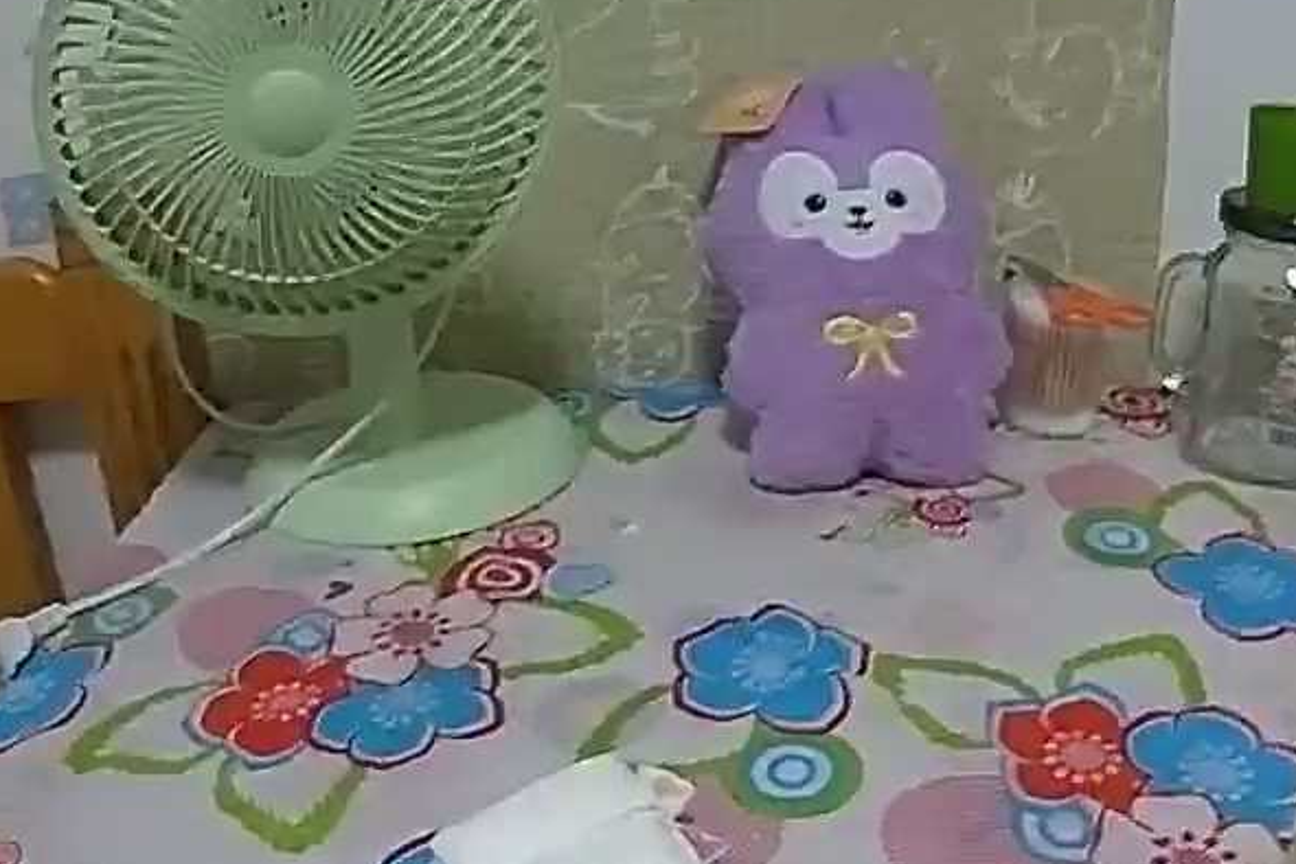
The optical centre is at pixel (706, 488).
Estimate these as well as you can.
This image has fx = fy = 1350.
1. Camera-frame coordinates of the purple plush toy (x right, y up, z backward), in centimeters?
(5.4, 15.4, -63.3)
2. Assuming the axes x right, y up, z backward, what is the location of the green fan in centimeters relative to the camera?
(-16.4, 18.4, -46.8)
